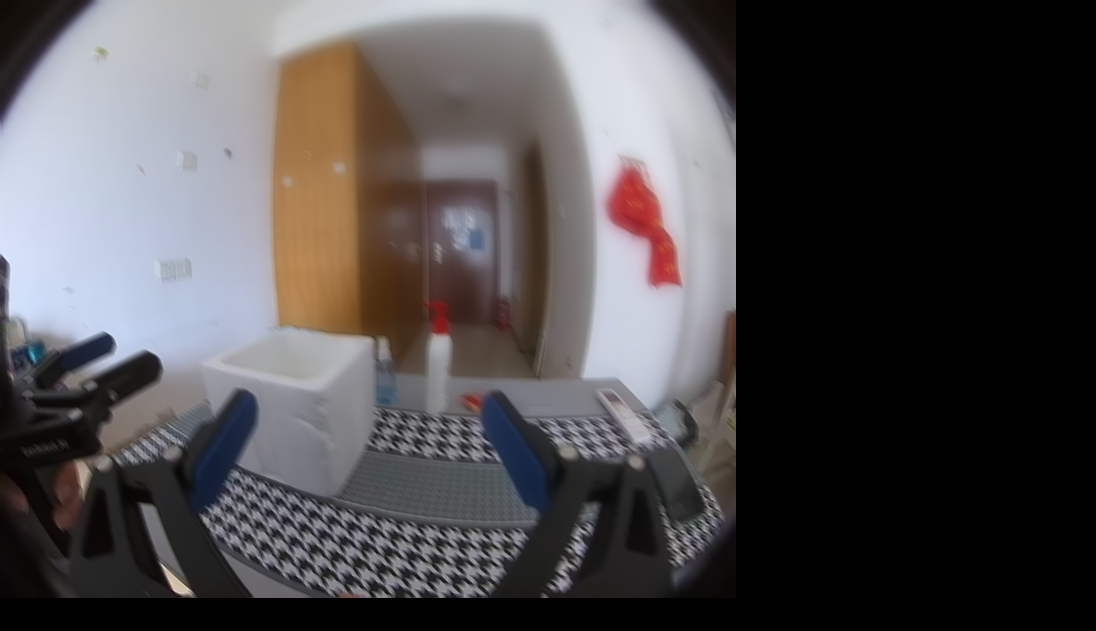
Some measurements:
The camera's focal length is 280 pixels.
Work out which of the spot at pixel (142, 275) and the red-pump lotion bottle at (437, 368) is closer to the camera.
the red-pump lotion bottle at (437, 368)
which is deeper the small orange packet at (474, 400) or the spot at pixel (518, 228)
the spot at pixel (518, 228)
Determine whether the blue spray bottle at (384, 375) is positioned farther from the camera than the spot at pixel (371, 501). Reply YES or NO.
YES
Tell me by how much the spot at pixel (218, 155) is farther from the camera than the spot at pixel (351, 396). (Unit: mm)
848 mm
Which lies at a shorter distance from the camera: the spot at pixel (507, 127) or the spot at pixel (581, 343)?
the spot at pixel (581, 343)
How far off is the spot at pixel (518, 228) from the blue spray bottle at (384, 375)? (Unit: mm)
3105 mm
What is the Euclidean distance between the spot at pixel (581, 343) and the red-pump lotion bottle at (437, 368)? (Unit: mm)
1264 mm
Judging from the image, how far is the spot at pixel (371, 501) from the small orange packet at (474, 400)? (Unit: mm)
273 mm
